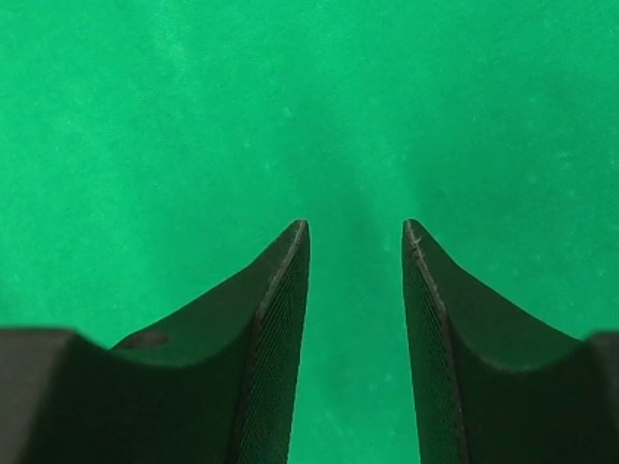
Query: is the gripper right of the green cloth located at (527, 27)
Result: no
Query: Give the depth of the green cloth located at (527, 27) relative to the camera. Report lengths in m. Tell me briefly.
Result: 0.19 m, roughly.
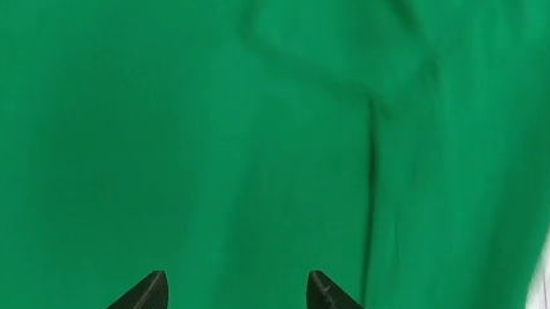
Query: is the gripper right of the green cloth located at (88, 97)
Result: yes
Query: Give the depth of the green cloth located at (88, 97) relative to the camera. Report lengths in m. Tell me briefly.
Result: 0.21 m, roughly.
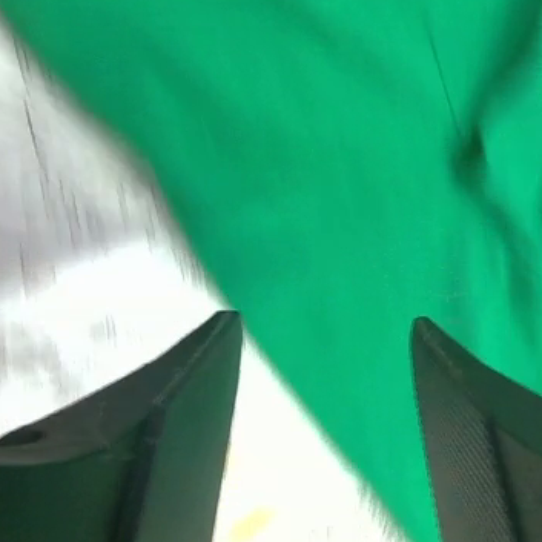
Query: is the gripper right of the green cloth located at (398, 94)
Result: no
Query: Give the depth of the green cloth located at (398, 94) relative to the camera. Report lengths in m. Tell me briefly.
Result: 0.20 m, roughly.
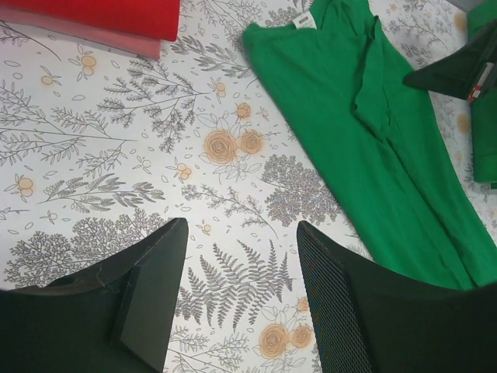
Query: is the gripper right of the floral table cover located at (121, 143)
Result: yes
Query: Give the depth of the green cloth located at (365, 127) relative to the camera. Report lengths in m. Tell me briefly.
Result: 0.44 m, roughly.
